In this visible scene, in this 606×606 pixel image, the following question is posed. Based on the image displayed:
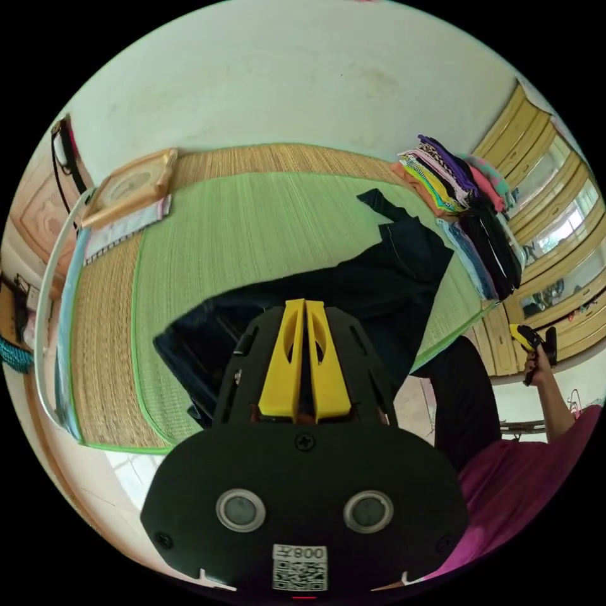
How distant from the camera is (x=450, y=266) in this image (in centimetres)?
94.9

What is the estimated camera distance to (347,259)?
758 mm

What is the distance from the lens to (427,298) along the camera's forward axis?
0.77 metres

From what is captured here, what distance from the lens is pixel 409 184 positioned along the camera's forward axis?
47.72 inches
